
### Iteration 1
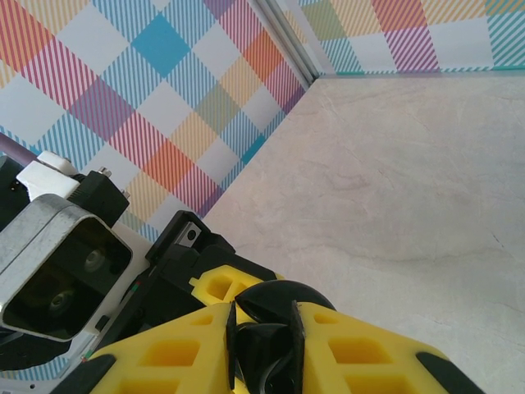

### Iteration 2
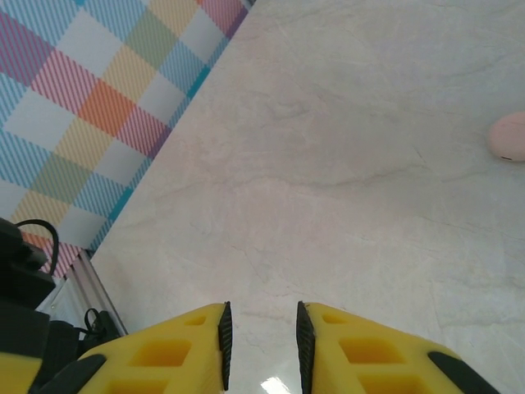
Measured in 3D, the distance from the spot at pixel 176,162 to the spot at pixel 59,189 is two hundred fifty-eight millimetres.
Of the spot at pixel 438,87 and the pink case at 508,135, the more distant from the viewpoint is the spot at pixel 438,87.
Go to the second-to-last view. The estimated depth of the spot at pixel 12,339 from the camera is two hundred eight millimetres.
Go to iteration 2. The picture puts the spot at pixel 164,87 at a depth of seven hundred thirty-three millimetres.
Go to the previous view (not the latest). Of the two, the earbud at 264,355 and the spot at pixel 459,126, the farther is the spot at pixel 459,126.
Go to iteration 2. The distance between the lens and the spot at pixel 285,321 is three hundred eighty-three millimetres.
